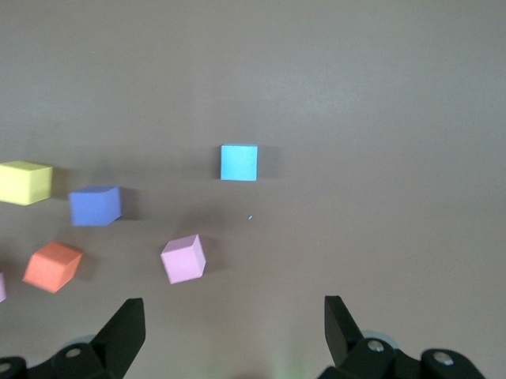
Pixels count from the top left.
Operator: How far to the side of the end effector does the small matte purple foam cube at pixel column 183, row 258 lie? In inches, please.
Robot: left: 4.4
